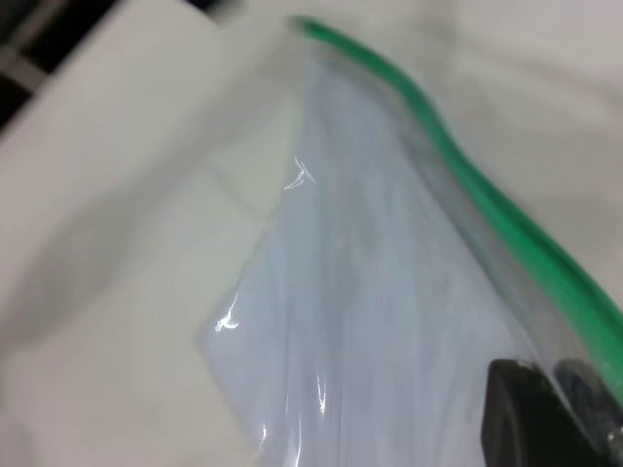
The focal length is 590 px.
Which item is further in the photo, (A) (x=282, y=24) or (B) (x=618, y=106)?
(A) (x=282, y=24)

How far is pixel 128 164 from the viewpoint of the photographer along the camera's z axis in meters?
0.52

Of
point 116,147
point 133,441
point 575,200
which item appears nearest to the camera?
point 575,200

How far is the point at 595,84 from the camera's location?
1.043ft

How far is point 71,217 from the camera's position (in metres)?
0.55

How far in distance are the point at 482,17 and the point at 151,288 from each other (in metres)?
0.30

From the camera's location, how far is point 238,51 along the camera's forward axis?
19.17 inches

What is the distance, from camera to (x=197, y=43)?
0.52m

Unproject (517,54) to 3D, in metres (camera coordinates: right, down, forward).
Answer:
(0.125, -0.109, 0.353)

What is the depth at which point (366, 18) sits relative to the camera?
1.443ft

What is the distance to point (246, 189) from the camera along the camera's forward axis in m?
0.43

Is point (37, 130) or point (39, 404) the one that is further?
point (37, 130)

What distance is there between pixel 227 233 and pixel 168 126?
142 mm

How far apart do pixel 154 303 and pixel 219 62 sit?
20.6cm

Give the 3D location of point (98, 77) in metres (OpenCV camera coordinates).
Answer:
(-0.204, -0.159, 0.588)

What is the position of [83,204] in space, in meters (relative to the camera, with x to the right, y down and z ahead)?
(-0.203, -0.031, 0.542)

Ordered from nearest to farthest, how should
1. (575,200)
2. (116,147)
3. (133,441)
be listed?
(575,200)
(133,441)
(116,147)

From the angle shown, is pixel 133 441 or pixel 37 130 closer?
pixel 133 441

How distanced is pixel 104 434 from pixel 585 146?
0.35m

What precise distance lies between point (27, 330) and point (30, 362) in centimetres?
3.4

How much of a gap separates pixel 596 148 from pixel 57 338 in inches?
16.42

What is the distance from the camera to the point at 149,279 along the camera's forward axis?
0.45m

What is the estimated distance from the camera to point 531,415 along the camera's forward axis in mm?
104
